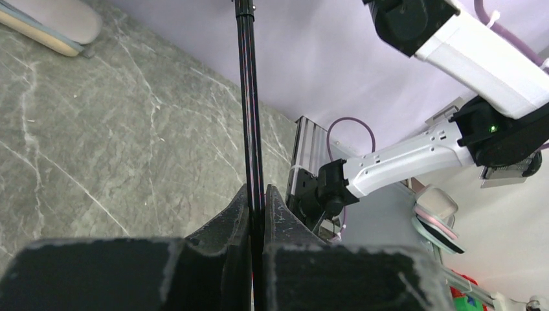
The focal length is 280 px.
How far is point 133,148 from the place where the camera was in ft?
1.56

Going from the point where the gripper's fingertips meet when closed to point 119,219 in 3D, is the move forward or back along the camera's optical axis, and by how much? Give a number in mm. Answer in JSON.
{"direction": "forward", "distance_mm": 260}

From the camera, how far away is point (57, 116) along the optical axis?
1.415 feet

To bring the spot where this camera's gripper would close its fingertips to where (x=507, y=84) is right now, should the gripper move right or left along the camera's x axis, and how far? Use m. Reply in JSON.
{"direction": "right", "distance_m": 0.278}

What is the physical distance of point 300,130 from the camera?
30.26 inches

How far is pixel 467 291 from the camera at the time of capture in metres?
0.87

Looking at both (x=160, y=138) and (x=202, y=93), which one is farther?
(x=202, y=93)

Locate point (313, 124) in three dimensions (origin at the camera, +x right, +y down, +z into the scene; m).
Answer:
(0.114, -0.095, 0.815)

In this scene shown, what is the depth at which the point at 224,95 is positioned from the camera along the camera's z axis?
2.202 feet

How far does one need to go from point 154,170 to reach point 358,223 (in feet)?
1.66

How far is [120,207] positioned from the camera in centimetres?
41.8

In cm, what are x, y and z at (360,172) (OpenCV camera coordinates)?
(15.5, 2.6, 49.6)

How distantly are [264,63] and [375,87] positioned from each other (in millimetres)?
286

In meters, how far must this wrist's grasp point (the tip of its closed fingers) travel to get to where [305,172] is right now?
0.54

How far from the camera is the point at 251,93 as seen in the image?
0.11m

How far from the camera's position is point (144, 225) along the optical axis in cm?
42.5

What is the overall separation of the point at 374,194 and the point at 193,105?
1.842 ft

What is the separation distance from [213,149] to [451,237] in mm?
728

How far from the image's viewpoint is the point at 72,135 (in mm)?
431

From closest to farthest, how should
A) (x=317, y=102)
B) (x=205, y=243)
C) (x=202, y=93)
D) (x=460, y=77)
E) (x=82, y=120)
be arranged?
(x=205, y=243), (x=460, y=77), (x=82, y=120), (x=202, y=93), (x=317, y=102)

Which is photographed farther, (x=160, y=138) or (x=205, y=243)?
(x=160, y=138)

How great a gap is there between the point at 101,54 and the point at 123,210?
1.043 ft

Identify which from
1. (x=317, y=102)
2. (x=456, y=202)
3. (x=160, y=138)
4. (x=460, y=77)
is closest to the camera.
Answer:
(x=460, y=77)

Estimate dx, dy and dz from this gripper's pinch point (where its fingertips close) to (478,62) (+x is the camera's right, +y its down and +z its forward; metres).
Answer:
(0.233, -0.122, 0.157)

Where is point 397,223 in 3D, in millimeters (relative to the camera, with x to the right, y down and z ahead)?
(364, 193, 816)

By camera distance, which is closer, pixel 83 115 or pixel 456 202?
pixel 83 115

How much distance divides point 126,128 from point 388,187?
75.6 cm
